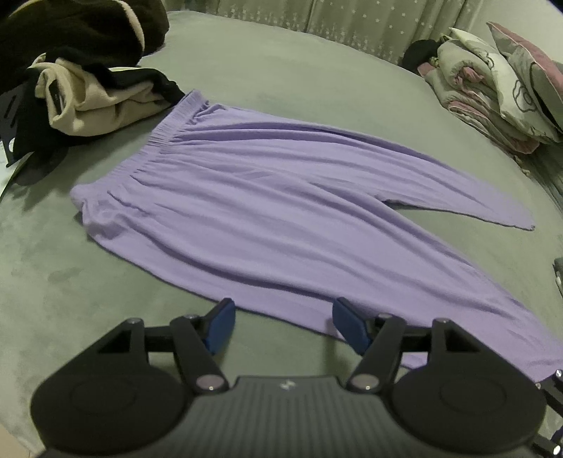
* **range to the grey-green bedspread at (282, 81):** 45 centimeters
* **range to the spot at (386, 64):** 102 centimeters
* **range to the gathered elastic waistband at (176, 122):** 26 centimeters
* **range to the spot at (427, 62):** 133 centimeters
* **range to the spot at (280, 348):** 16 centimeters
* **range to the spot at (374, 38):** 169 centimeters
